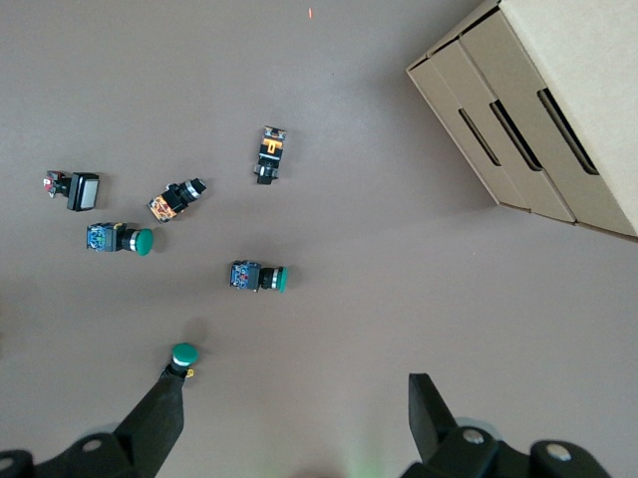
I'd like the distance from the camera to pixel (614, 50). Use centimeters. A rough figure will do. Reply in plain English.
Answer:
Along the camera's viewing axis, pixel (614, 50) is 29 cm out.
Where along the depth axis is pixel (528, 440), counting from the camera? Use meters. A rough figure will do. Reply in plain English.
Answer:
Looking through the camera, pixel (528, 440) is about 0.68 m away.
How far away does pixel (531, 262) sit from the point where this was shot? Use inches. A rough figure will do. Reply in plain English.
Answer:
Pixel (531, 262) appears at a camera distance of 24 in.
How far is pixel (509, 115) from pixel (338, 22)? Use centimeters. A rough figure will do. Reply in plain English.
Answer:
A straight line from pixel (509, 115) to pixel (338, 22) would be 26 cm long.
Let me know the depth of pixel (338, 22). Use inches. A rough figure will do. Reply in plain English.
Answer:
Pixel (338, 22) lies at roughly 20 in from the camera.
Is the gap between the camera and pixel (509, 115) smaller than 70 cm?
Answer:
yes
